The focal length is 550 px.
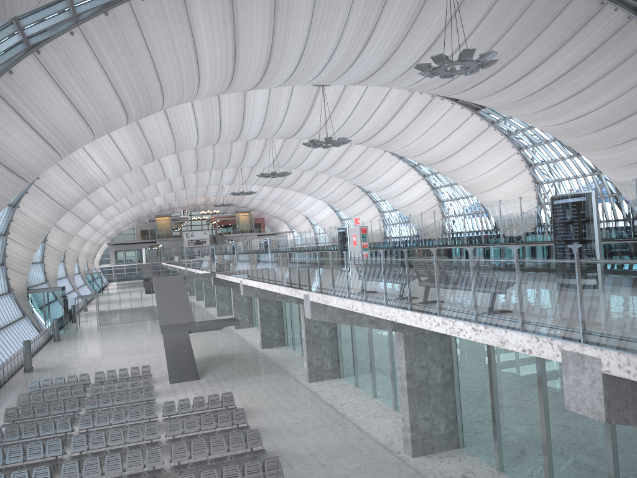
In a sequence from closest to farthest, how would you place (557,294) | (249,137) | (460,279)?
(557,294) → (460,279) → (249,137)

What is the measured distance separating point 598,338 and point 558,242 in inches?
220

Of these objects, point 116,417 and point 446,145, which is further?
point 446,145

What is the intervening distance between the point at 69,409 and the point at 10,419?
2.05 meters

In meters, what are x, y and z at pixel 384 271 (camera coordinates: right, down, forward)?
(1.23, 0.60, 10.37)

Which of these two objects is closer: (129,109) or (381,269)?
(381,269)

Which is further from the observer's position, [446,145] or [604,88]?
[446,145]

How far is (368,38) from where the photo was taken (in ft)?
102

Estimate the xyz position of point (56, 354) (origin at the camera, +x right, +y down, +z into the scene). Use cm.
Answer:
(-1802, 793, 3791)

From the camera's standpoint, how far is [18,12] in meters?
14.8

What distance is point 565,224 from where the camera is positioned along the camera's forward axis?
34.7ft

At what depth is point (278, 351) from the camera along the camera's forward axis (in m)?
33.5

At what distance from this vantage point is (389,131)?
2078 inches

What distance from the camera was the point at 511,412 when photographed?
551 inches

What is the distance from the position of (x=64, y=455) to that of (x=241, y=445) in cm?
611

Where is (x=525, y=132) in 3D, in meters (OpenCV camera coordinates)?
(18.92, -9.76, 50.47)

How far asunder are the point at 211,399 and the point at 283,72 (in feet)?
65.5

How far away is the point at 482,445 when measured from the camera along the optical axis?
15.3 meters

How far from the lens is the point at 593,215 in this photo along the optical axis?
33.1 ft

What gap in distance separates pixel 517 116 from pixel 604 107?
6598 mm

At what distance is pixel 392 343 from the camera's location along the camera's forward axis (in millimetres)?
20335

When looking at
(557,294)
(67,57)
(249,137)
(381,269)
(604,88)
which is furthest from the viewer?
(249,137)

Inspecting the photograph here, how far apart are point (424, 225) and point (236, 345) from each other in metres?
19.2
